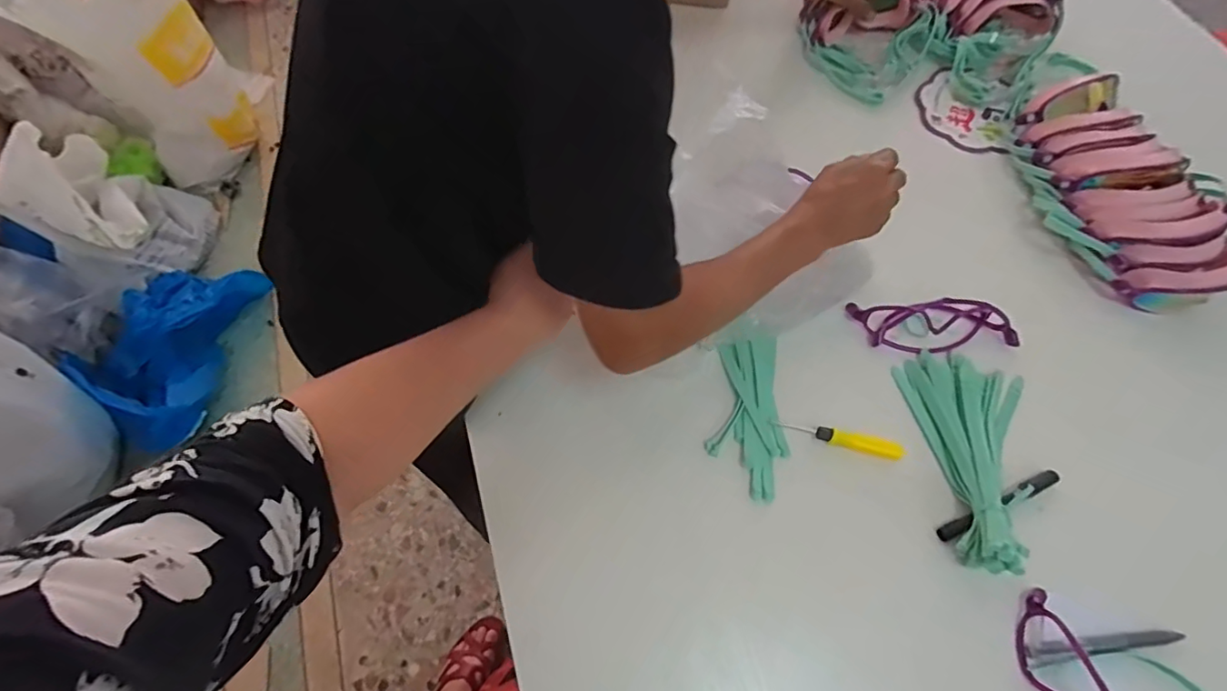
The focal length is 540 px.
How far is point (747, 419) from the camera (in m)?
0.569
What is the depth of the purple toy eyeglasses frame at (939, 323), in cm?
59.4
